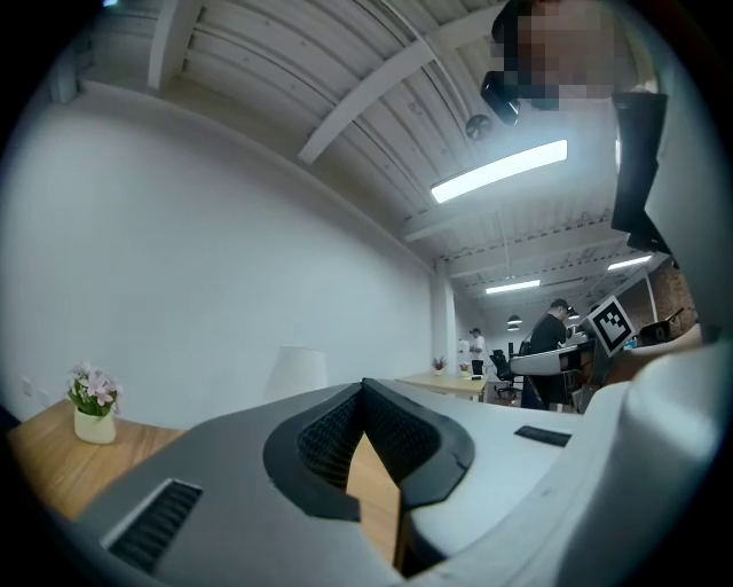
Prompt: which is nearer, the spot at pixel (497, 269) or the spot at pixel (480, 156)
Response: the spot at pixel (480, 156)

Prompt: which one closer to camera, the spot at pixel (316, 235) or the spot at pixel (258, 267)?
Response: the spot at pixel (258, 267)

Prompt: Compare the spot at pixel (424, 383) with the spot at pixel (260, 263): which one is closer to the camera?
Response: the spot at pixel (260, 263)

Prompt: Estimate depth: the spot at pixel (423, 162).
Response: 4.4ft

